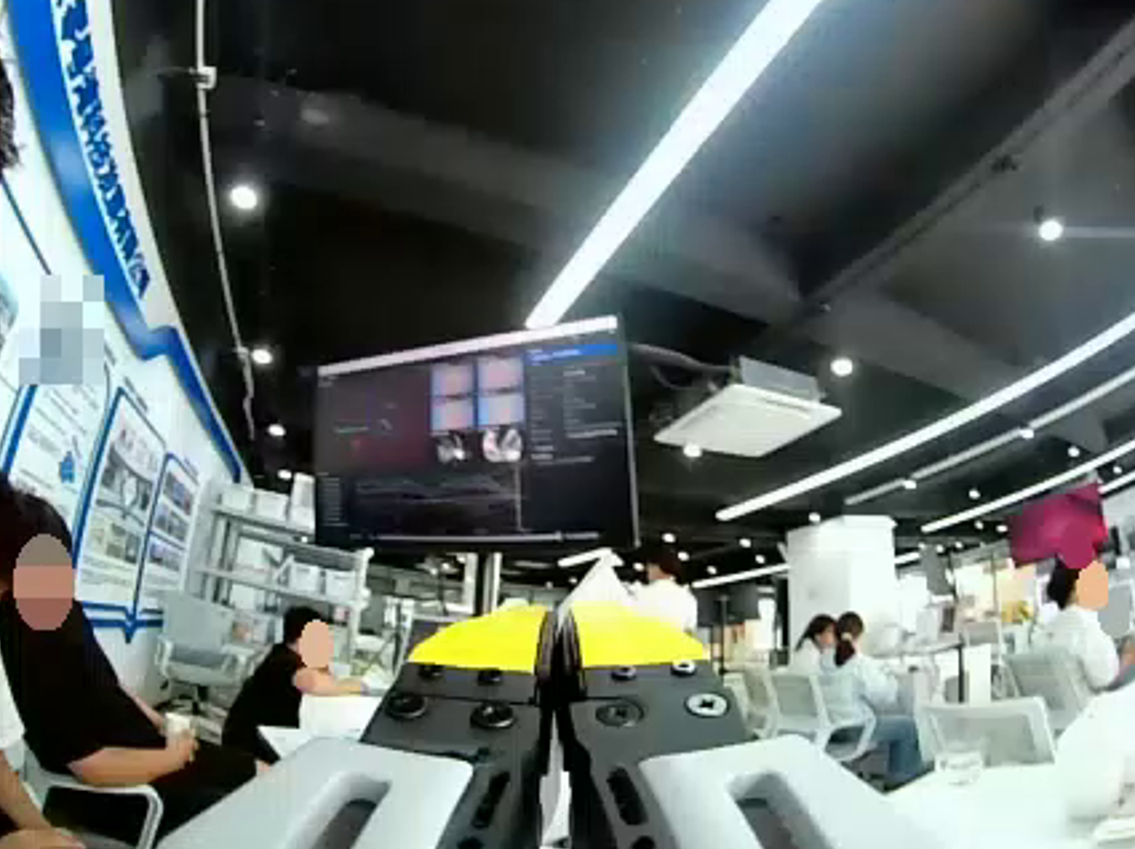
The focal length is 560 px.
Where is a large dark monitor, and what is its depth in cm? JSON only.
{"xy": [490, 439], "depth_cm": 87.5}
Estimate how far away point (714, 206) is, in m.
2.60
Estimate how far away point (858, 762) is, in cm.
209.8
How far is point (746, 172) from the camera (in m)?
2.39
